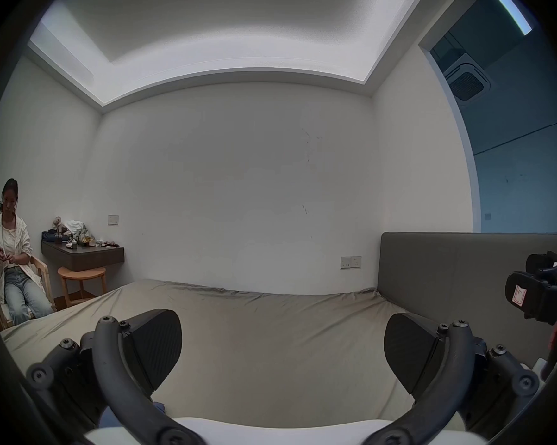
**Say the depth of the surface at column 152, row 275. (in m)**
From the viewpoint of this photo, the surface at column 152, row 275 is 1.29 meters away.

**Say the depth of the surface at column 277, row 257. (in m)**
From the viewpoint of this photo, the surface at column 277, row 257 is 1.32 meters away.

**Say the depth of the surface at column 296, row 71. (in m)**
From the viewpoint of this photo, the surface at column 296, row 71 is 1.24 meters away.

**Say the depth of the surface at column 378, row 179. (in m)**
From the viewpoint of this photo, the surface at column 378, row 179 is 1.37 meters away.

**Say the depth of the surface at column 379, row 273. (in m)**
From the viewpoint of this photo, the surface at column 379, row 273 is 1.26 meters away.

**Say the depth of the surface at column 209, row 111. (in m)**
From the viewpoint of this photo, the surface at column 209, row 111 is 1.35 meters away.

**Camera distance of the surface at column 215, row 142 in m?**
The camera is separated from the surface at column 215, row 142 by 1.34 meters.

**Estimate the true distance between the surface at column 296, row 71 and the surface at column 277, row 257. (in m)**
In the real scene, the surface at column 296, row 71 and the surface at column 277, row 257 are separated by 1.63 meters, point to point.

